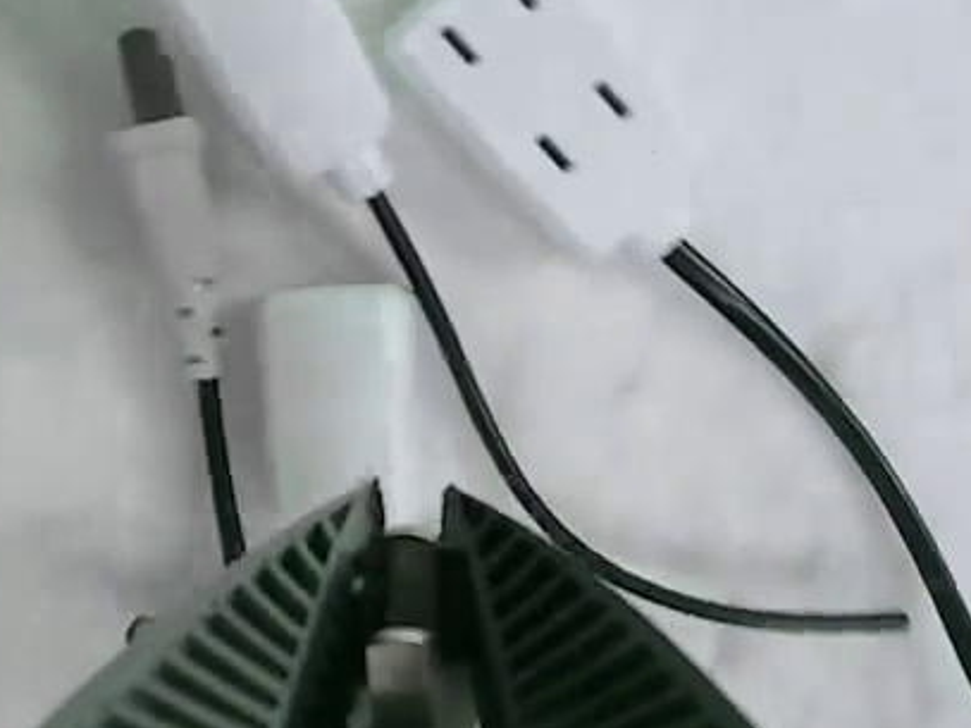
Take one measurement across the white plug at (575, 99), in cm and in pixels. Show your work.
Physical span ~ 2.5 cm
Edges: (491, 170), (623, 60)
Span in the image = sqrt((623 - 491)**2 + (170 - 60)**2) = 172 px
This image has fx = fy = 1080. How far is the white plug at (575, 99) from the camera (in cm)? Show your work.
Depth = focal length * physical span / span in the image = 1080 * 2.5 / 172 = 15.7 cm
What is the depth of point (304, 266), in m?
0.168
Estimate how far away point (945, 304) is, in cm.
17.7
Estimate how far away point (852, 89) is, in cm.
17.1
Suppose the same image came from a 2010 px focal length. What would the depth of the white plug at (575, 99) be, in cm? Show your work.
Depth = focal length * physical span / span in the image = 2010 * 2.5 / 172 = 29.2 cm
